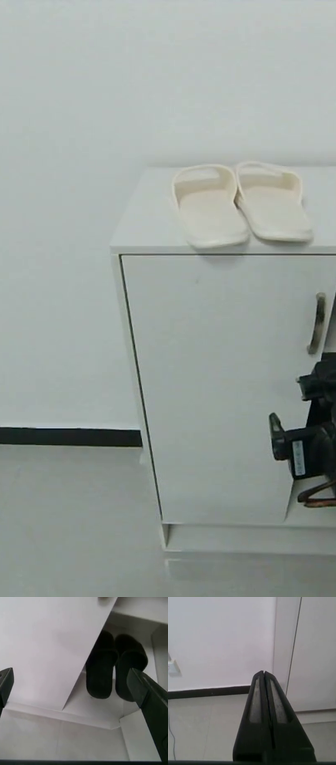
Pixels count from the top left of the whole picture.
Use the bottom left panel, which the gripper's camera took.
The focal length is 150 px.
Q: Guess how far the surface at (108, 685) is from the lens. No need to be exact.
A: It's about 15 inches away.
Q: Is the surface at (107, 663) set back farther from the camera than the surface at (81, 699)? Yes or no?
A: No.
Q: How far is the surface at (94, 683) from where the picture was taken? No need to be exact.
A: Approximately 15 inches.
Q: How far away from the viewer does the surface at (127, 657) sit? No need to be exact.
A: 16 inches or so.
